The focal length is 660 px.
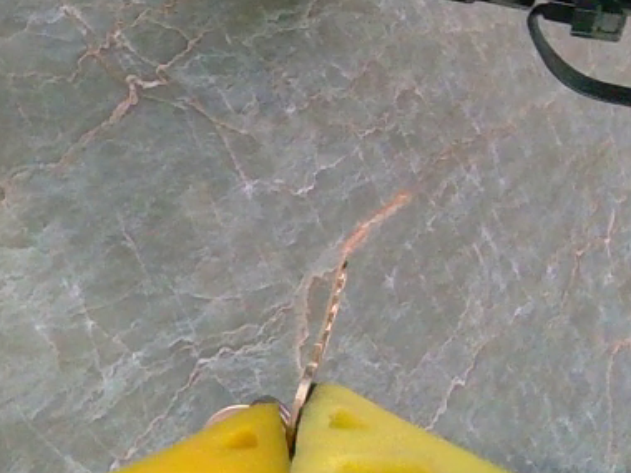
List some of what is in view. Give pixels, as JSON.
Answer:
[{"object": "key", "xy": [326, 332]}]

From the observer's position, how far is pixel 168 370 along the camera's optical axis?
198mm

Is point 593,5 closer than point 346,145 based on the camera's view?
Yes

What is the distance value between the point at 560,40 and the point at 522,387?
0.232 m

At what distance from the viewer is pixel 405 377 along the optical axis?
0.893 feet

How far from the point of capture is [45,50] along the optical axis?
0.183 m

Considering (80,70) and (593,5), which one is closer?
(593,5)

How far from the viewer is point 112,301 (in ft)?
0.618

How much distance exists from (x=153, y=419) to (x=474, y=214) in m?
0.193

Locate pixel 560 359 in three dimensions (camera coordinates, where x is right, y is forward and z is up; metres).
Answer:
(0.131, 0.361, -0.065)

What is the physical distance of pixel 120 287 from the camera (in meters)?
0.191

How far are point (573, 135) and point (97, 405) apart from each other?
13.57 inches

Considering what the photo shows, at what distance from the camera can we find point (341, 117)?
0.880 ft

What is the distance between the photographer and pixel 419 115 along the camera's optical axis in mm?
306

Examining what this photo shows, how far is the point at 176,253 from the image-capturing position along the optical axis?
20.5 centimetres

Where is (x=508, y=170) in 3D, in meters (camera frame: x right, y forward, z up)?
(0.104, 0.355, 0.036)

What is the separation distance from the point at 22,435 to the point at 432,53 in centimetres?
24.9

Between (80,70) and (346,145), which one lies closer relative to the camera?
(80,70)
